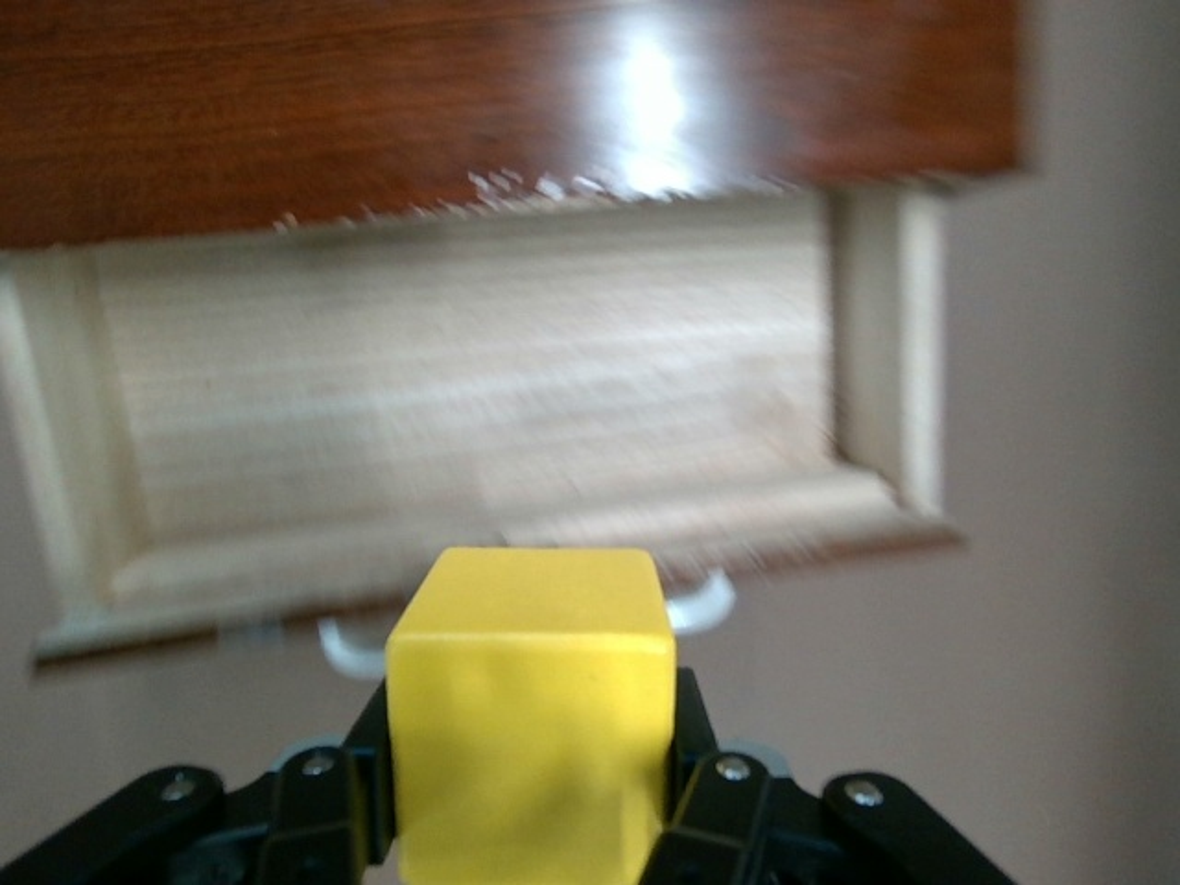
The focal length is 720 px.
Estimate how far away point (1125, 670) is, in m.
0.534
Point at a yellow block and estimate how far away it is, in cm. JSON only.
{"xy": [530, 659], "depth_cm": 12.4}
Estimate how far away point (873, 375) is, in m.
0.301
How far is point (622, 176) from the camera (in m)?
0.211
